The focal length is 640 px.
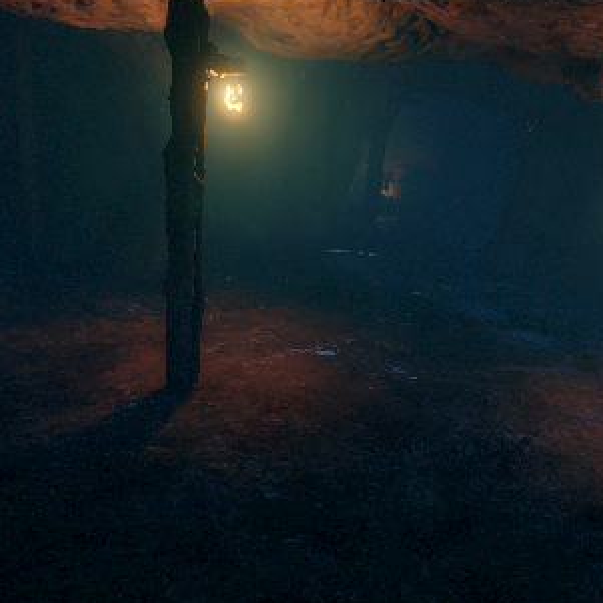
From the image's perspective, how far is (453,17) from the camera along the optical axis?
889 cm

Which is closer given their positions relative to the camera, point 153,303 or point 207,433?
point 207,433

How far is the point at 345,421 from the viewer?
870cm

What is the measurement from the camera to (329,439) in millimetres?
8185

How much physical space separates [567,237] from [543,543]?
12.3m

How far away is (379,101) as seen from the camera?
2076cm

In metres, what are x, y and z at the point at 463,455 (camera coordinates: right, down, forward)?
(2.15, 2.04, 8.05)

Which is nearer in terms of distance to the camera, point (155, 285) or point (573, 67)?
point (573, 67)

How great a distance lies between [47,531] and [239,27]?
9071 mm

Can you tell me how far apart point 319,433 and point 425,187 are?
20.4 metres

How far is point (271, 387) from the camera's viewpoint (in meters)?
9.49

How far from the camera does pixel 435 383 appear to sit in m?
9.98

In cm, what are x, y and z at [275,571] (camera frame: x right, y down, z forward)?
(-24, 249, 568)

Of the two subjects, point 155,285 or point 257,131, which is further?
point 257,131

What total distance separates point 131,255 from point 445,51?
23.4 ft

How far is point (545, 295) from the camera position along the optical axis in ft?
54.6

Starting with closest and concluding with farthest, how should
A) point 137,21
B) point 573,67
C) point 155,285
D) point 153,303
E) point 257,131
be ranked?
point 573,67, point 137,21, point 153,303, point 155,285, point 257,131

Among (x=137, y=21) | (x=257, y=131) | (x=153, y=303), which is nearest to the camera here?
(x=137, y=21)

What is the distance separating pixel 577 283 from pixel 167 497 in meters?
13.9

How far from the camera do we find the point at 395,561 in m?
5.95

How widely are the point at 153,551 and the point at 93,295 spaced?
24.9 feet

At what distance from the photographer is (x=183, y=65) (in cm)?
794

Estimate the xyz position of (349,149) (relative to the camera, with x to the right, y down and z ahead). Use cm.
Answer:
(160, -447, 2042)
